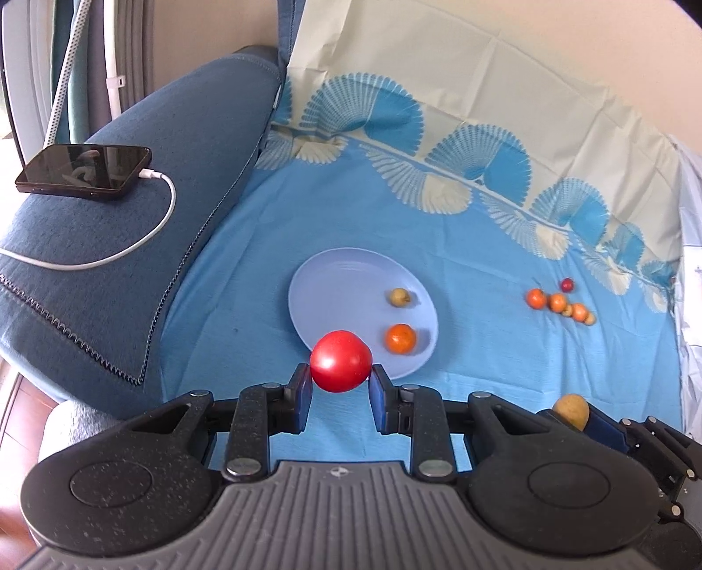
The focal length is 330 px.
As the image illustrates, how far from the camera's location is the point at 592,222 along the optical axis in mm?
665

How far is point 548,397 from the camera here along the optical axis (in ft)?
1.32

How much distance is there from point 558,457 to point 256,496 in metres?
0.06

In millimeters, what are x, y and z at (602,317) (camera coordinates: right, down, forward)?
(577, 53, 555)

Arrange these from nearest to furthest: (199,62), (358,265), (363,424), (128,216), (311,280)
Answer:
(128,216) < (363,424) < (311,280) < (358,265) < (199,62)

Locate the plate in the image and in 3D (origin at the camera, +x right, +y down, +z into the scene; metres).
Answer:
[332,281], at (-0.012, -0.016, 0.426)

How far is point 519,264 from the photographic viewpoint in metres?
0.57

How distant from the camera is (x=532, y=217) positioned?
0.68 metres

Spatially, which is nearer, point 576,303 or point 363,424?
point 363,424

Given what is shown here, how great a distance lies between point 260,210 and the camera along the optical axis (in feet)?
1.55

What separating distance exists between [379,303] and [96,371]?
1.112ft

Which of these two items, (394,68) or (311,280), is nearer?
(311,280)

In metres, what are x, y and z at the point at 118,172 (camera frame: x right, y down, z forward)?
(-0.205, -0.111, 0.234)

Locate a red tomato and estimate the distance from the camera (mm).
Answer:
(342, 359), 136 mm

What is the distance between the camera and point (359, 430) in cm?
32.8

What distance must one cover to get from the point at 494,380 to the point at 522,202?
0.50 m

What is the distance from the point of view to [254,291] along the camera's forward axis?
0.40 metres

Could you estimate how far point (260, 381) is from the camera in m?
0.33

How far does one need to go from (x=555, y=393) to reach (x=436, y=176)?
487mm
